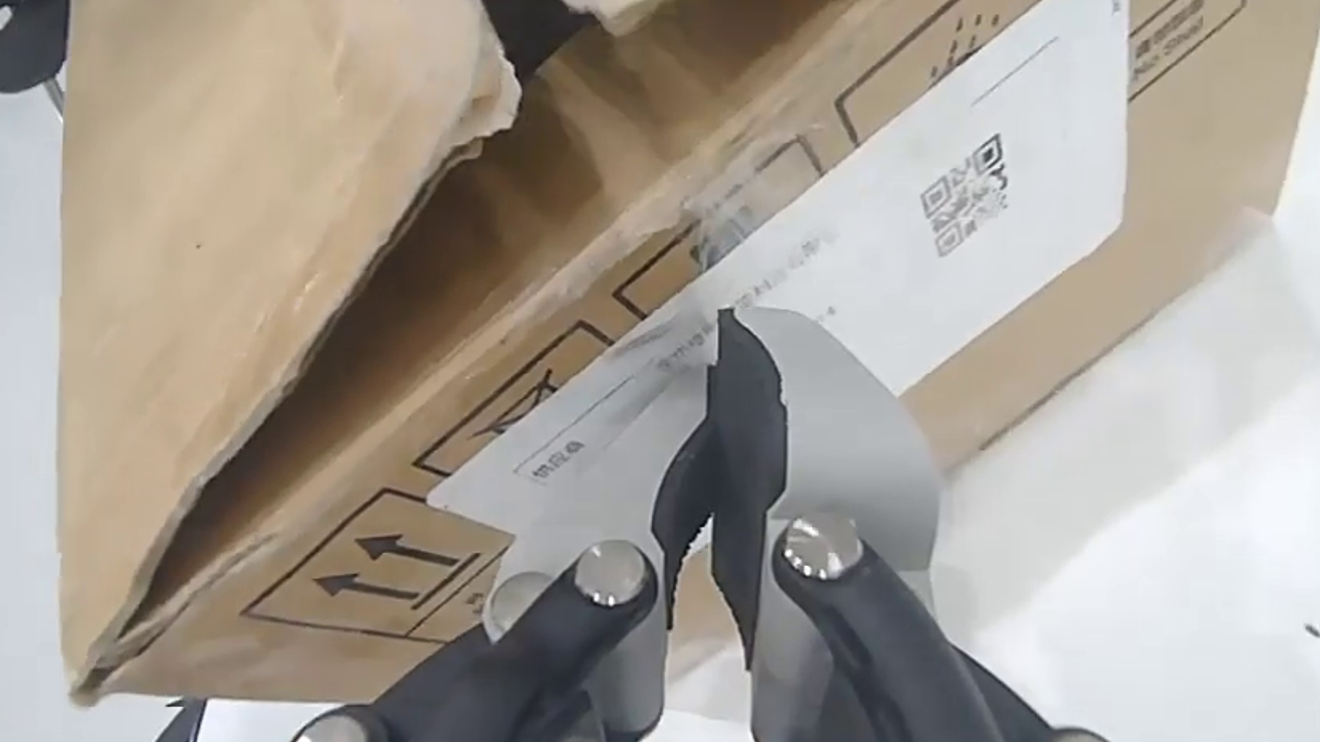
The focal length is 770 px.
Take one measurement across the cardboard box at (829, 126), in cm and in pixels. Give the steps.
Actual span ≈ 30.3 cm
Edges: (66, 126), (1295, 126)
Span in pixels = 1295 − 66 = 1229 px
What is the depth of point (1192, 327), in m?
0.207
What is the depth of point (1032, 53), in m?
0.114
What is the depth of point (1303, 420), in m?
0.187
